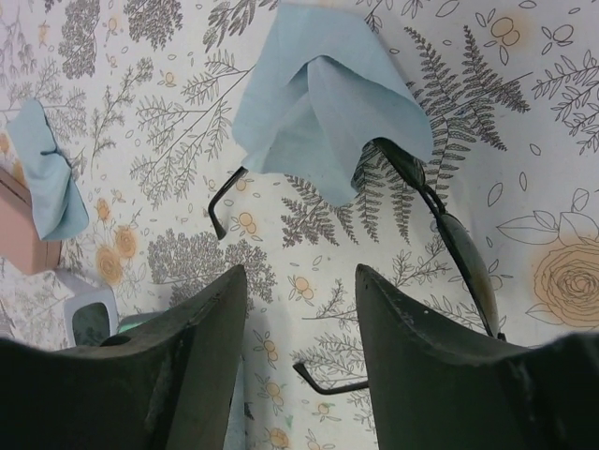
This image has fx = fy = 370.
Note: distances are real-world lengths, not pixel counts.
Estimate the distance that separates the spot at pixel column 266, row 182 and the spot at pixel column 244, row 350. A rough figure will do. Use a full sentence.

Between the spot at pixel column 266, row 182 and the spot at pixel column 244, row 350, the distance is 13 cm.

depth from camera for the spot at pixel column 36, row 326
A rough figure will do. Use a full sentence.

The spot at pixel column 36, row 326 has a depth from the camera of 45 cm.

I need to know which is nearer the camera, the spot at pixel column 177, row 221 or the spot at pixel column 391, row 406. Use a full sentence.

Of the spot at pixel column 177, row 221 and the spot at pixel column 391, row 406, the shallower in depth is the spot at pixel column 391, row 406.

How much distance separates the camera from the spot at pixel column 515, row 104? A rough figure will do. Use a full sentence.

The spot at pixel column 515, row 104 is at a depth of 17 cm.

